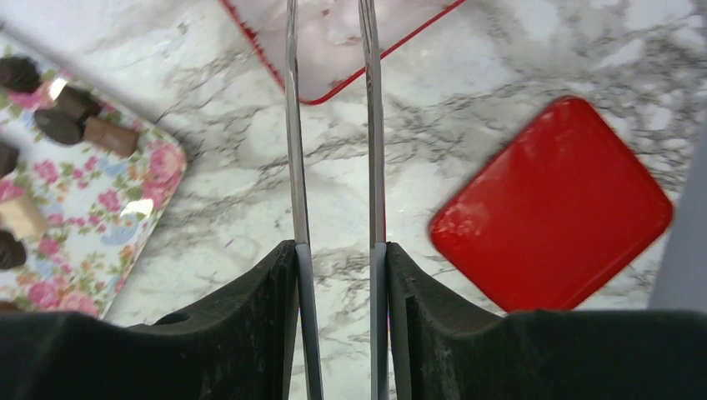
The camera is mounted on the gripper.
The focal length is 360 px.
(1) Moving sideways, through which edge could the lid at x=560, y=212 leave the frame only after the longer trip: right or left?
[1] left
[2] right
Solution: [1]
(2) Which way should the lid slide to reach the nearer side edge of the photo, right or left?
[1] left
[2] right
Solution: [2]
